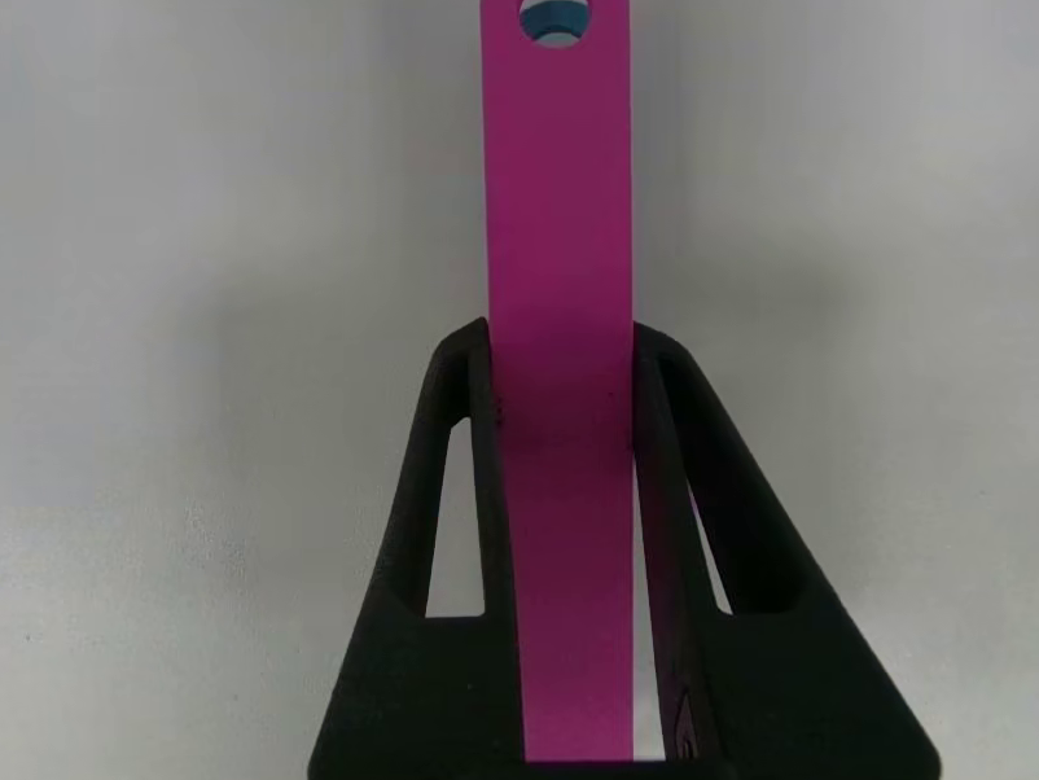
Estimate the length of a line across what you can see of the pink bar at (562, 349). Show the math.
Physical span ≈ 1.9 cm
Edges: (492, 352), (633, 348)
Span in the image = √((633 − 492)² + (352 − 348)²) = 141 px
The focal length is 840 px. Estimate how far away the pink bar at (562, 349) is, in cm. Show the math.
Depth = focal length × physical span ÷ span in the image = 840 × 1.9 ÷ 141 = 11.3 cm
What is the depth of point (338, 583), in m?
0.142
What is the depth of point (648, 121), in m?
0.132
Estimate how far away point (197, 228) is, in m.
0.134
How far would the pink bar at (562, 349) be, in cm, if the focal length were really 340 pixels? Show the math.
Depth = focal length × physical span ÷ span in the image = 340 × 1.9 ÷ 141 = 4.6 cm
